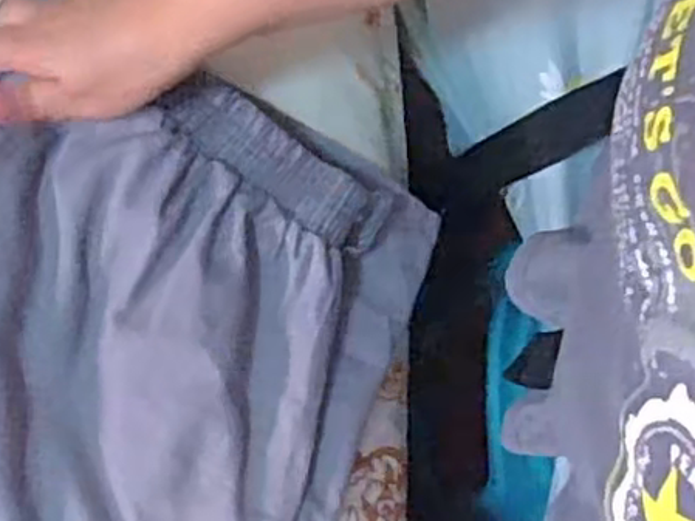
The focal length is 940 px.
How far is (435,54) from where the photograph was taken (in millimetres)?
598

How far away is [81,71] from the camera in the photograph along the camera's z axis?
44.3 centimetres

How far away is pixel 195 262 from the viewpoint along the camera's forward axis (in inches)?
18.46

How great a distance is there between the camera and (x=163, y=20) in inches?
16.91

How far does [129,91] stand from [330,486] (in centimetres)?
22.1

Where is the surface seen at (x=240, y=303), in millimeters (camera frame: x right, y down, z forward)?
(-55, 22, 471)

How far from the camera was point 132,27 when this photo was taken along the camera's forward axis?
43.5 centimetres

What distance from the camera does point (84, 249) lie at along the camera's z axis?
46.7 centimetres

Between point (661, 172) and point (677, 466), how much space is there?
84mm

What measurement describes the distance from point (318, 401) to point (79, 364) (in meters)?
0.122

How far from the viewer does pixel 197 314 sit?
464mm

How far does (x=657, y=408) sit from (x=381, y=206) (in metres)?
0.243

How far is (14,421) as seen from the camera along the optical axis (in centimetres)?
44.9

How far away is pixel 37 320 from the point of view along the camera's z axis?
1.495 feet

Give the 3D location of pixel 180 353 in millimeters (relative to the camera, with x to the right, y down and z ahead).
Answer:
(-84, 46, 461)

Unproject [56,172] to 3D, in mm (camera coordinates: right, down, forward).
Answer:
(-150, -45, 475)
